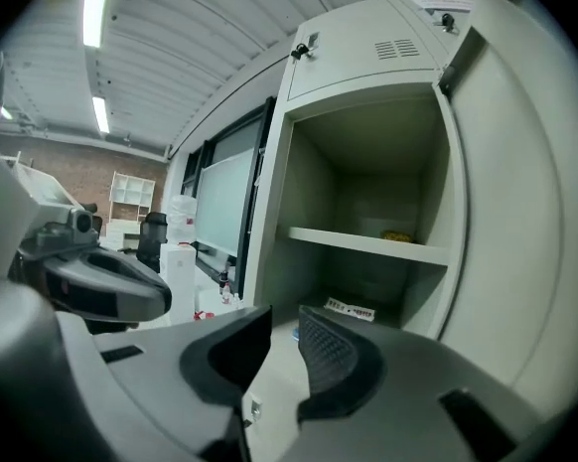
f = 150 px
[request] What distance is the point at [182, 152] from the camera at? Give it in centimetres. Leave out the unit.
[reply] 293.6
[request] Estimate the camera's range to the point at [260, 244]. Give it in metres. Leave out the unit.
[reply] 0.242
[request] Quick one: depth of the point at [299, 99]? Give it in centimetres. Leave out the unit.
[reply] 22.3
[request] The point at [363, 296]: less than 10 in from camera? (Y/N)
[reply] N
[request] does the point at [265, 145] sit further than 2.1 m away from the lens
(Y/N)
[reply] N
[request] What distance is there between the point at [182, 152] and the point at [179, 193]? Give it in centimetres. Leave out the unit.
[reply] 101.7
